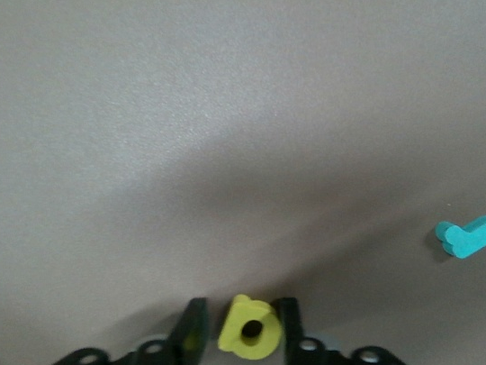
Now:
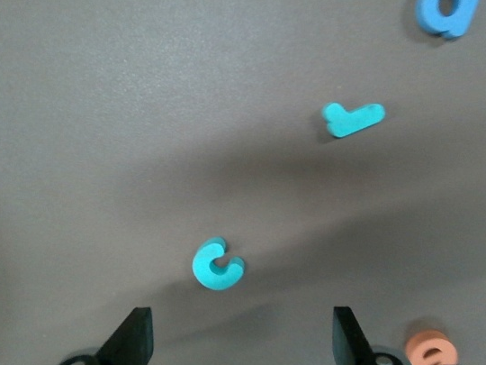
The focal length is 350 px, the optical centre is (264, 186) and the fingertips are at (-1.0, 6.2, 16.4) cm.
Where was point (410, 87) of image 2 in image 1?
out of view
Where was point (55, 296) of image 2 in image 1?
out of view
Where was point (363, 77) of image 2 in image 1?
[471, 189]
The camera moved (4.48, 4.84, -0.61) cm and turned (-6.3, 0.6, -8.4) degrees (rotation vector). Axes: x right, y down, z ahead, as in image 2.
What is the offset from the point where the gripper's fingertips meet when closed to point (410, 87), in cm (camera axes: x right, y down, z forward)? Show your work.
Same point in image 1: out of view, so can't triangulate
Estimated depth ≈ 16.2 cm
Right of the camera = (x - centre x) · depth / focal length = (410 - 264) · 16.2 / 350 = 6.8 cm
Down from the camera = (y - centre y) · depth / focal length = (87 - 186) · 16.2 / 350 = -4.6 cm
From the fingertips = (right, down, depth) - fingertips = (6.8, -4.6, 16.2) - (-1.0, 6.2, 16.4) = (7.8, -10.8, -0.2) cm
Between the fingers? no
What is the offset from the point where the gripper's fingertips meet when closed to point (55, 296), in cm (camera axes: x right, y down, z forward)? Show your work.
Same point in image 1: out of view, so can't triangulate
Estimated depth ≈ 17.8 cm
Right of the camera ≈ -10.8 cm
Down from the camera ≈ 5.7 cm
From the fingertips = (right, down, depth) - fingertips = (-10.8, 5.7, 17.8) - (-1.0, 6.2, 16.4) = (-9.8, -0.5, 1.4) cm
Between the fingers? no
